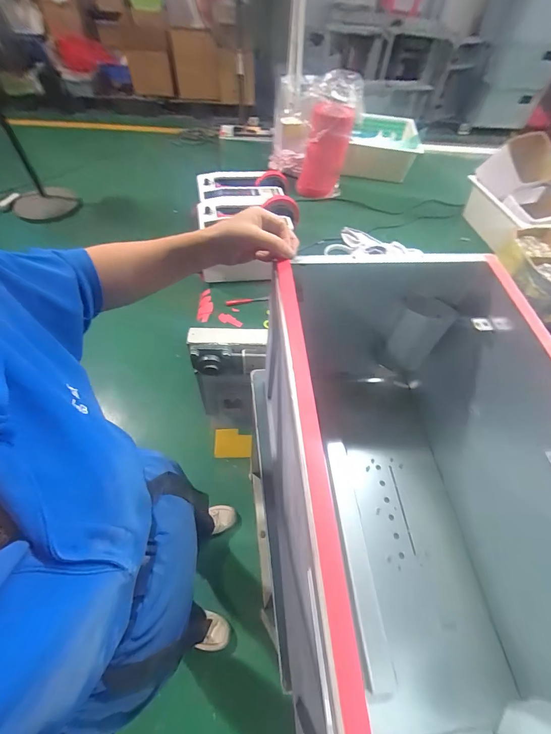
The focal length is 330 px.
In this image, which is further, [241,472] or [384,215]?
[241,472]

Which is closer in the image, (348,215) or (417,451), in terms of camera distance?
(417,451)

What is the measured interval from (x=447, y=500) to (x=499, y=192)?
90.7 centimetres

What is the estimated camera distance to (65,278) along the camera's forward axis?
34.1 cm

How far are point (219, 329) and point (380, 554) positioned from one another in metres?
0.526

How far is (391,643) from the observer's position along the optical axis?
44.9cm

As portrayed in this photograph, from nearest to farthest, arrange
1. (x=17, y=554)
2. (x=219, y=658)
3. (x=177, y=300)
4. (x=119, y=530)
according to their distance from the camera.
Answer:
(x=17, y=554), (x=119, y=530), (x=177, y=300), (x=219, y=658)

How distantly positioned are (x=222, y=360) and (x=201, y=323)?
10.8 cm

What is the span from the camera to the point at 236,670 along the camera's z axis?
48.79 inches

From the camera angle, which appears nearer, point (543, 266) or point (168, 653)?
point (168, 653)

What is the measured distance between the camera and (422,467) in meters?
0.595

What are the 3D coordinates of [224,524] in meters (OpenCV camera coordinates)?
(-0.180, 0.553, 1.146)

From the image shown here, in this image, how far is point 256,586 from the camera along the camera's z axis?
1057mm

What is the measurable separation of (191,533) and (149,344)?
19.98 inches

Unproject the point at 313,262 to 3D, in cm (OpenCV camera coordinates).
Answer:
(4.9, -13.3, 41.7)

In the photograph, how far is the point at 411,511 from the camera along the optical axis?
1.815ft

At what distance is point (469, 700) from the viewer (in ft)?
1.378

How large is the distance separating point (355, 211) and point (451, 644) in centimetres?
110.0

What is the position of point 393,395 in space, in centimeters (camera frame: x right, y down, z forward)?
(24.6, 5.9, 67.9)

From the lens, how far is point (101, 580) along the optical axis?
225mm

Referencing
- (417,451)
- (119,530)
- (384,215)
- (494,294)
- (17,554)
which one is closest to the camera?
(17,554)

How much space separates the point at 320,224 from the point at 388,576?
100.3 cm

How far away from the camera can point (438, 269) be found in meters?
0.441
